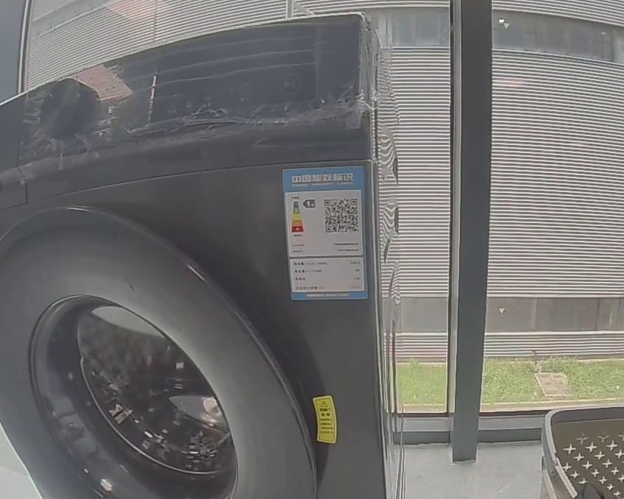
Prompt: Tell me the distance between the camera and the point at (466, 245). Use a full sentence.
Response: The point at (466, 245) sits 75.9 cm from the camera.

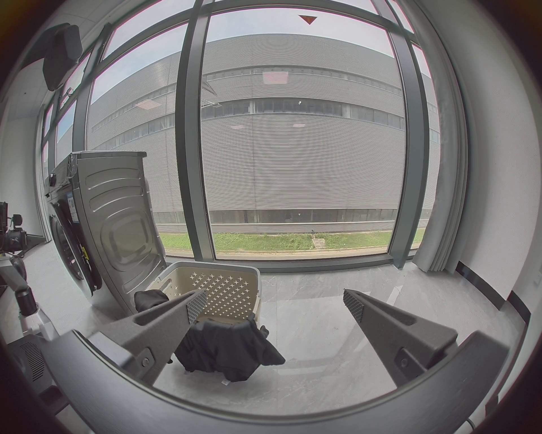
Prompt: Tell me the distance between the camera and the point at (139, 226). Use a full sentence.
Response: The point at (139, 226) sits 57.0 cm from the camera.

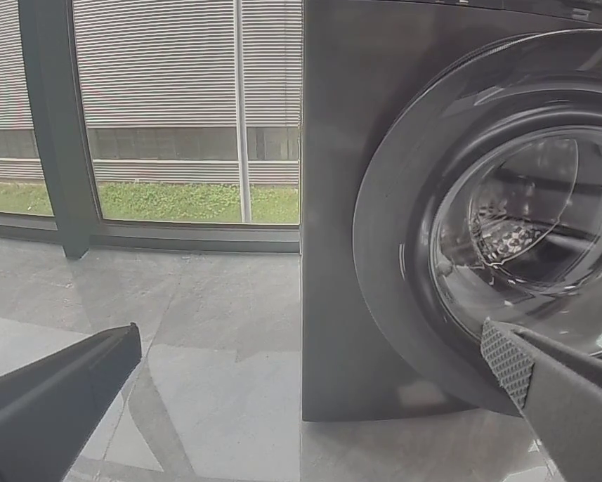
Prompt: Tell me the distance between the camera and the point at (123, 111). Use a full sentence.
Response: The point at (123, 111) sits 100.0 cm from the camera.

